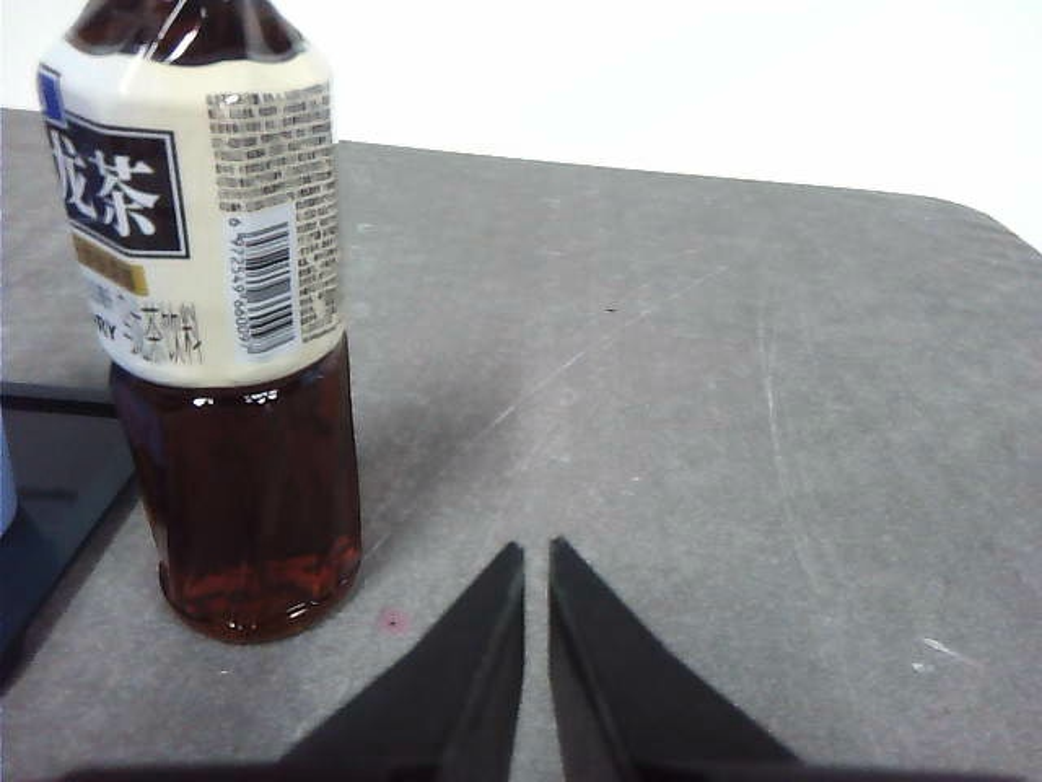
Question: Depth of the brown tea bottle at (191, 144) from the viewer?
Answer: I'd estimate 14.9 cm.

